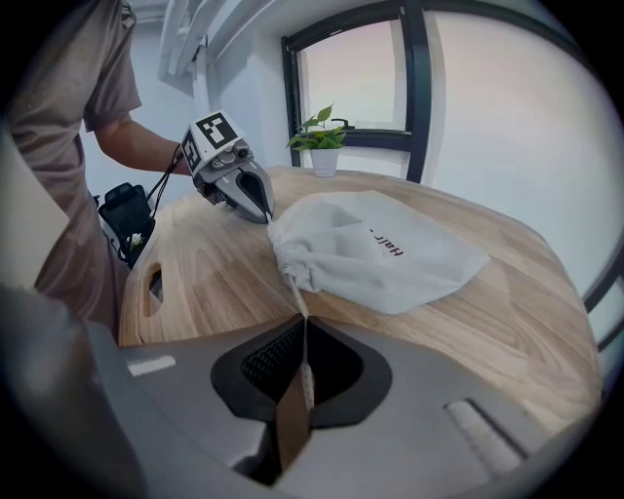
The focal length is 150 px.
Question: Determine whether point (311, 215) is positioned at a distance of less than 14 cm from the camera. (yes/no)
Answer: no

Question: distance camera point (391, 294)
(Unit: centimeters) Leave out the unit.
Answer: 12.3

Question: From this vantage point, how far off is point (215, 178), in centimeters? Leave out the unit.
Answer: 19.3

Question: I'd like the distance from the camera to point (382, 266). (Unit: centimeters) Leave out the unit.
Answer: 14.0

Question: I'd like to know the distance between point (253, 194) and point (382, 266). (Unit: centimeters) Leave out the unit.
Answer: 24.9

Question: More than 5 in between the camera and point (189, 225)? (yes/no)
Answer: yes

